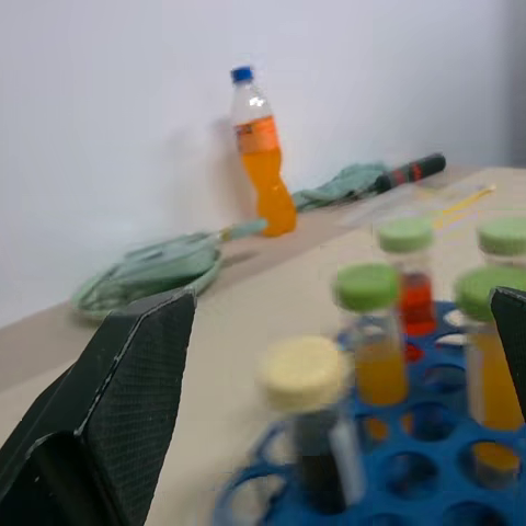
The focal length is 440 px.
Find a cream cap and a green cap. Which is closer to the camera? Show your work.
Cream cap: at (304, 375), depth ≈ 16.6 cm
Green cap: at (366, 287), depth ≈ 21.9 cm
Depths: 16.6 < 21.9
Closer to the camera: cream cap
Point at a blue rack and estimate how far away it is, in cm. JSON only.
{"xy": [418, 462], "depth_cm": 20.4}
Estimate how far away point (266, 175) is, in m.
0.659
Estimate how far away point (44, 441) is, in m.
0.055
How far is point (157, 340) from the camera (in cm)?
7.9
